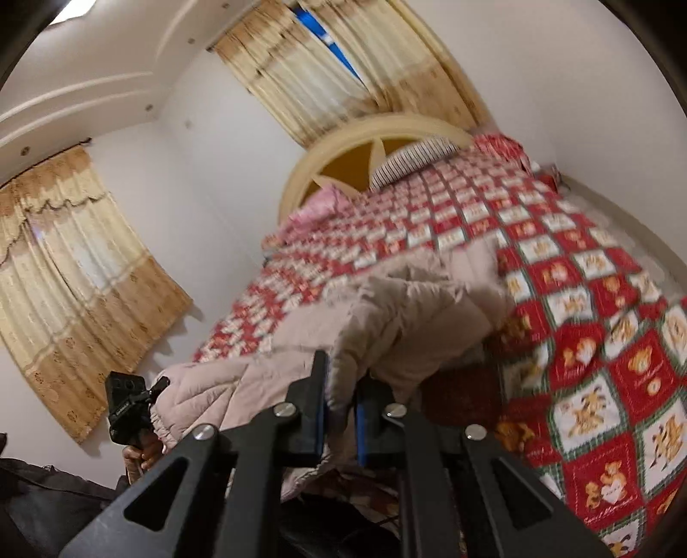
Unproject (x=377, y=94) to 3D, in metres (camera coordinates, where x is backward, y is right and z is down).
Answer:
(-1.469, 0.284, -1.401)

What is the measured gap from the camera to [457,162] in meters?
1.221

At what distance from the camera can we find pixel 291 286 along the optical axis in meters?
1.102

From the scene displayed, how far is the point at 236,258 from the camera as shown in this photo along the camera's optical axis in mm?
2573

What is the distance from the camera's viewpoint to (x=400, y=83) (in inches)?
54.48

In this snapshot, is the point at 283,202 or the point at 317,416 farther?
the point at 283,202

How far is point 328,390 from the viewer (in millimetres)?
93

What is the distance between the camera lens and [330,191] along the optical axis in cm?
194.0

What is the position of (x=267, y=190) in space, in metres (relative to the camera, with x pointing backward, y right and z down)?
(-2.277, -0.651, -0.953)

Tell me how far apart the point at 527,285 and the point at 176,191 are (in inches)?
108.63

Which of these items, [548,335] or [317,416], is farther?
[548,335]

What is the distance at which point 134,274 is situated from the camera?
5.300 feet

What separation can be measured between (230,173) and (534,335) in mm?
2666

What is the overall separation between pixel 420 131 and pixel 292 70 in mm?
1127

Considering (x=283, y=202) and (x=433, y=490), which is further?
(x=283, y=202)

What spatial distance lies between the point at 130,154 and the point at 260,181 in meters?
1.471

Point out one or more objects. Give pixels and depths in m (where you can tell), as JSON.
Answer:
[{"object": "striped pillow", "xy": [412, 159], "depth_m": 1.452}, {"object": "round cream headboard", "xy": [373, 137], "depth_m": 1.691}, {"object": "coat", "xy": [408, 309]}]

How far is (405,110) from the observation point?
1.526 meters
